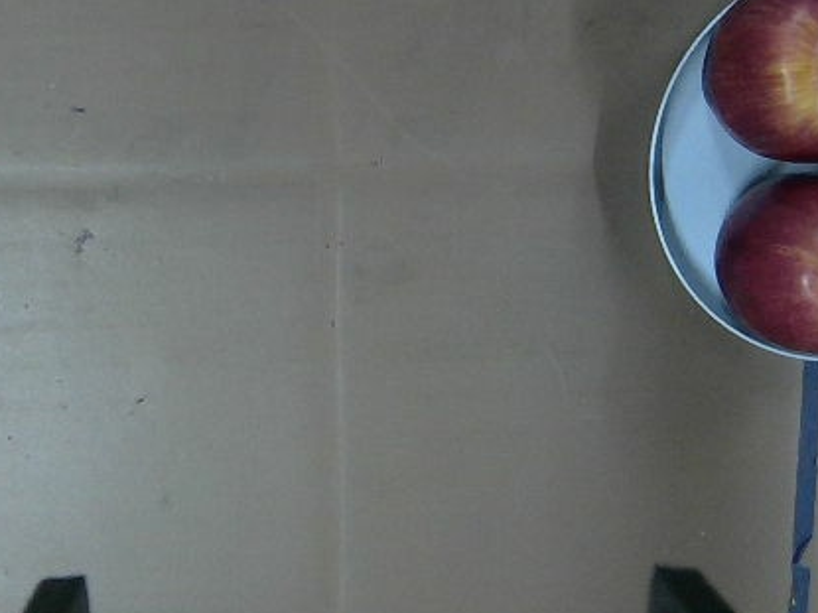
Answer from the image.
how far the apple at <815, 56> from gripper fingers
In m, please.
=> ~0.310 m
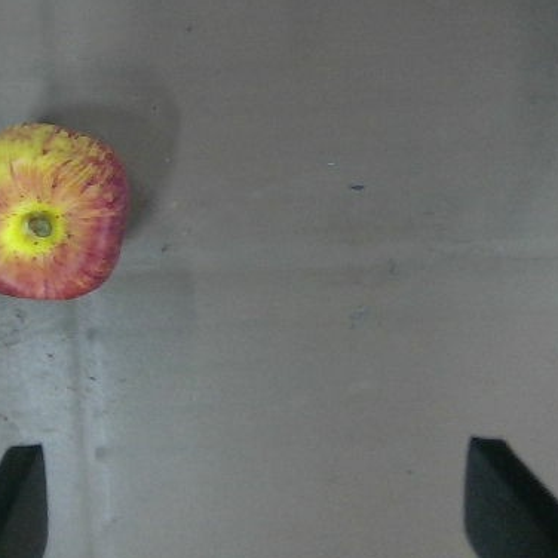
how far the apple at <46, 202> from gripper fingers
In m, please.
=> ~0.128 m
